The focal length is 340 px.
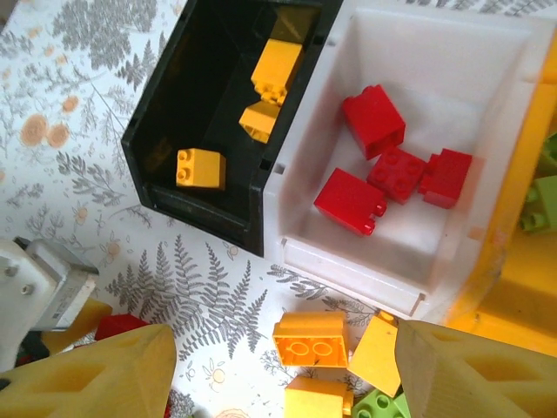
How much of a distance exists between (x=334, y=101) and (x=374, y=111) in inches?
1.22

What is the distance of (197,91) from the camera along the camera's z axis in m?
0.29

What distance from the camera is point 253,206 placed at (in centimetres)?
21.8

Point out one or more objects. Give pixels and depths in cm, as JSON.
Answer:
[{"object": "black bin", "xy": [204, 219], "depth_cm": 26.0}, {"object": "orange-yellow bin", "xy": [522, 288], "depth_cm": 22.1}, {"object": "white bin", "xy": [348, 271], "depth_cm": 21.7}]

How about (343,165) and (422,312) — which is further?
(343,165)

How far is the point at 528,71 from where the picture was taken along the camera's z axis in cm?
17.8

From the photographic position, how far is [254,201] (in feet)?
0.70

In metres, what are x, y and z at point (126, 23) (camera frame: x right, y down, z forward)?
(-0.177, -0.213, 0.386)

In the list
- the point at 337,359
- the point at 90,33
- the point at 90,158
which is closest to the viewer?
the point at 337,359

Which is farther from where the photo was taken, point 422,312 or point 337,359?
point 337,359

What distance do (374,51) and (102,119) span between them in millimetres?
288

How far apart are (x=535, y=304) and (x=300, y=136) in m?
0.19

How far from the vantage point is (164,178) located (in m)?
0.29

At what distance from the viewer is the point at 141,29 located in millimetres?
377

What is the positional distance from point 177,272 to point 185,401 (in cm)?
10.4

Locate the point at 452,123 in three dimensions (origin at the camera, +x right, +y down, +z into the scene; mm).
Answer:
(131, -65, 257)

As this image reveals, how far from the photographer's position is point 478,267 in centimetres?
16.5

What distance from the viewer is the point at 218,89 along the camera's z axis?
12.30 inches
